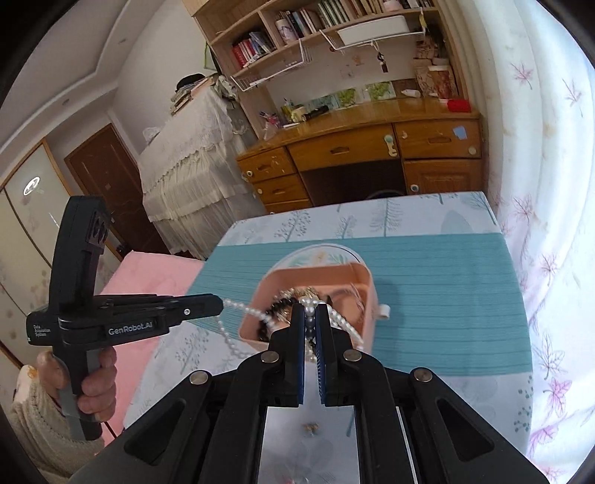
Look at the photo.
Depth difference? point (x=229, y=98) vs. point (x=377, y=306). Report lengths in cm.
~106 cm
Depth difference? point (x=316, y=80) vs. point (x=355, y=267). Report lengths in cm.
~98 cm
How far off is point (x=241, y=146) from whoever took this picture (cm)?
~152 cm
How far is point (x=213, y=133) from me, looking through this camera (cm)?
~141 cm
